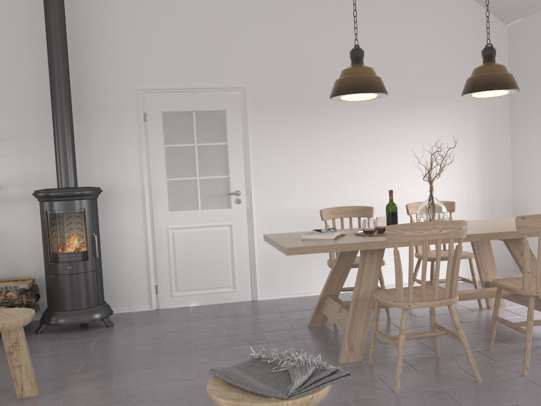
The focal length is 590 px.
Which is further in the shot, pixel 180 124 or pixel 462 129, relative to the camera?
pixel 462 129

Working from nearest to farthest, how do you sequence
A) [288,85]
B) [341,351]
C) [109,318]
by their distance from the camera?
[341,351], [109,318], [288,85]

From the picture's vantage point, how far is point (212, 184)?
5634 millimetres

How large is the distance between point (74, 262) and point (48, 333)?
2.05 feet

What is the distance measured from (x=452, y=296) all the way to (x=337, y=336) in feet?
4.07

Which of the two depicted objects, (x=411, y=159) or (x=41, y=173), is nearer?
(x=41, y=173)

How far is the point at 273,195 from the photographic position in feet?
18.7

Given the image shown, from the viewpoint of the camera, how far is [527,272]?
3282 millimetres

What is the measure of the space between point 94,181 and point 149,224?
63 centimetres

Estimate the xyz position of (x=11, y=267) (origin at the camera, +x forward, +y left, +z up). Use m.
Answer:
(5.36, 2.33, -0.58)

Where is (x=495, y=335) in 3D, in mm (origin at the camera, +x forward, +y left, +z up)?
(4024, -1572, -925)

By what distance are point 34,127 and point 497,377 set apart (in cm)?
434

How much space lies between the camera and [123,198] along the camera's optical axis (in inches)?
216

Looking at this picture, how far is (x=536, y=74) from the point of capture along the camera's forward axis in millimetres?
5567

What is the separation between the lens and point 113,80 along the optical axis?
214 inches

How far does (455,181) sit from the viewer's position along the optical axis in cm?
598

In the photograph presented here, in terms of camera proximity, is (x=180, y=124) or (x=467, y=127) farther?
(x=467, y=127)

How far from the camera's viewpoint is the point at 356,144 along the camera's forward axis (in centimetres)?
581

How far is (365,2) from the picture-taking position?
5.78m

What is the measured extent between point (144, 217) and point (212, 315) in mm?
1142

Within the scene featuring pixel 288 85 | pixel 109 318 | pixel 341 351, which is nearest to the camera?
pixel 341 351

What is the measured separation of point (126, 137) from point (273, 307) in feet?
6.79

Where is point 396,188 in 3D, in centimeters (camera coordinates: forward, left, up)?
(588, -128, 15)
